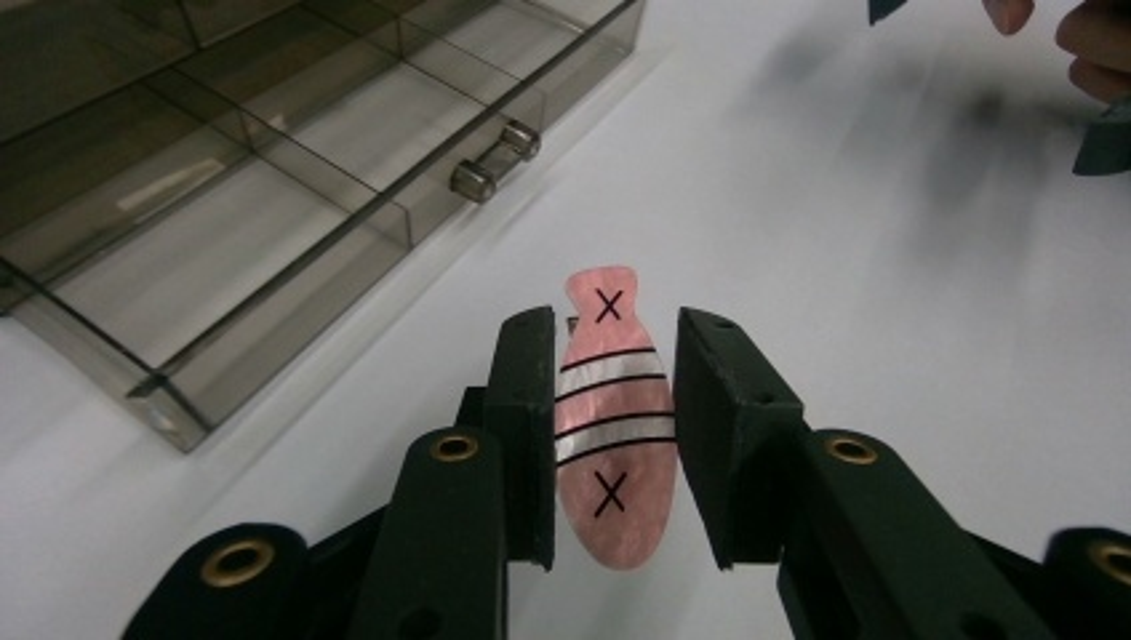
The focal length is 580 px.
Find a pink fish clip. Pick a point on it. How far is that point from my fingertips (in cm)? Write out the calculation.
Where the fingertips would meet: pixel (615, 358), depth ~ 11.4 cm
Pink fish clip: pixel (614, 422), depth ~ 9.2 cm
Ahead = object depth - fingertip depth = 9.2 - 11.4 = -2.2 cm
Right of the fingertips ~ -0.2 cm
Down from the fingertips ~ 0.9 cm
Total distance = sqrt(ahead**2 + right**2 + down**2) = sqrt((-2.2)**2 + (-0.2)**2 + 0.9**2) = 2.4 cm
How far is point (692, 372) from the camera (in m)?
0.087
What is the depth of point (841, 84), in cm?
26.0
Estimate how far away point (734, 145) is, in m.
0.226
